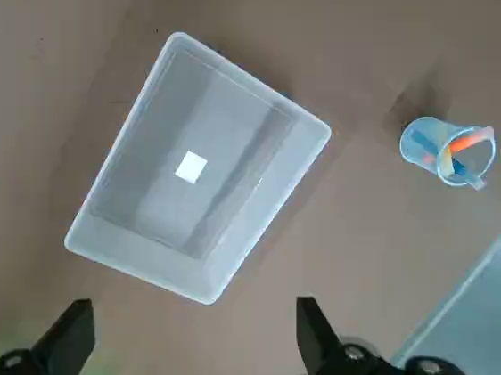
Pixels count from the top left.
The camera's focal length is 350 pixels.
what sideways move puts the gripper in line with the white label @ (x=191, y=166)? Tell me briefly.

About 3.4cm left, I think.

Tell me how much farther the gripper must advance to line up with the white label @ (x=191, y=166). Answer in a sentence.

I'd say 40.5cm.

